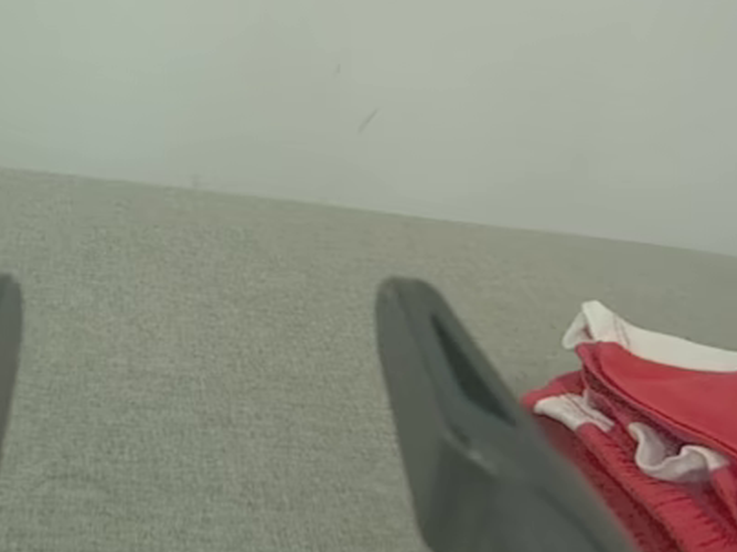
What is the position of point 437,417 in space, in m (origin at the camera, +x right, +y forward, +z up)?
(0.006, 0.087, -0.013)

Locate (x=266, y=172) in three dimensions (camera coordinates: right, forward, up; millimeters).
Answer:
(-79, 695, 81)

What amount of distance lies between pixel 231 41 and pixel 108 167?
0.13m

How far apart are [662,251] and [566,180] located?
208mm

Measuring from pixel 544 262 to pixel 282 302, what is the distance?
18.0 cm

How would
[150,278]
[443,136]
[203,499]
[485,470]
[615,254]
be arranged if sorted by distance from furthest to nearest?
[443,136] > [615,254] > [150,278] > [203,499] > [485,470]

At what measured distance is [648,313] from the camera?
1.543 feet

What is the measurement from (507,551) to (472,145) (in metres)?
0.67

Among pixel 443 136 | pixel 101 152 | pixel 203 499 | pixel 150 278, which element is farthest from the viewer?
pixel 443 136

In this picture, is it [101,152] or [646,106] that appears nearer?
[101,152]

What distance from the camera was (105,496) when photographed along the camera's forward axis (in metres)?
0.26

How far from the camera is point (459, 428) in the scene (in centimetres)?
8.5

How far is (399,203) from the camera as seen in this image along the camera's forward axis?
744 mm

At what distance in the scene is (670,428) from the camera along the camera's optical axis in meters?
0.29

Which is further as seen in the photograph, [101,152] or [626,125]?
[626,125]

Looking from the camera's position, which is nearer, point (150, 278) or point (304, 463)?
point (304, 463)

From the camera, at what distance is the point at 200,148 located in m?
0.67

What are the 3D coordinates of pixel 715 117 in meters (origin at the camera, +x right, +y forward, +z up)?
(0.271, 0.784, 0.127)

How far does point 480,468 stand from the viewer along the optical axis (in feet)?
0.27

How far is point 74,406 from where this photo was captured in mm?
284

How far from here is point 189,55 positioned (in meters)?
0.64

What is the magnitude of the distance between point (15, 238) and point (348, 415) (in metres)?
0.17

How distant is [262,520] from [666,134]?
0.60 m
